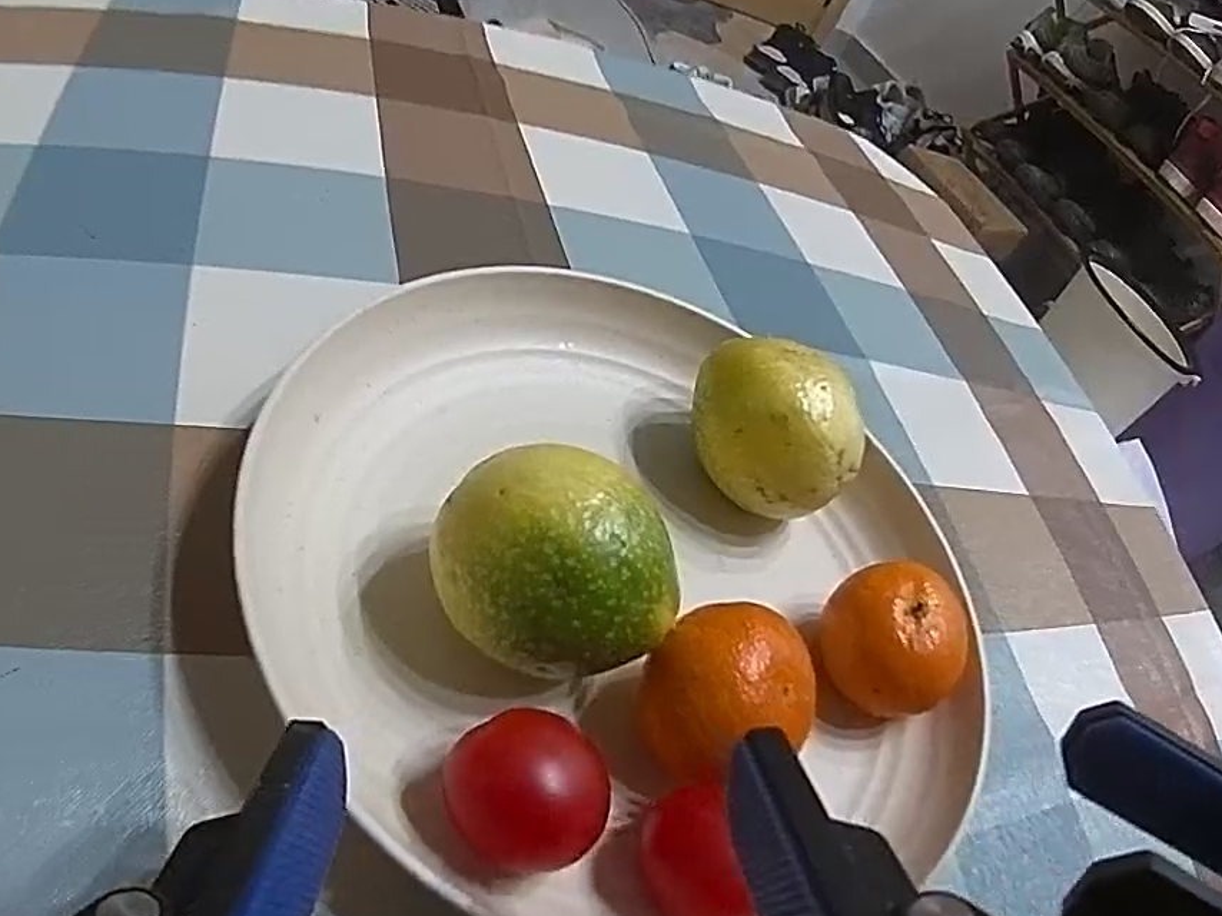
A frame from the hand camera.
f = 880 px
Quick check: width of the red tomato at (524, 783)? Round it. roughly 3 cm
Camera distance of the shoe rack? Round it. roughly 113 cm
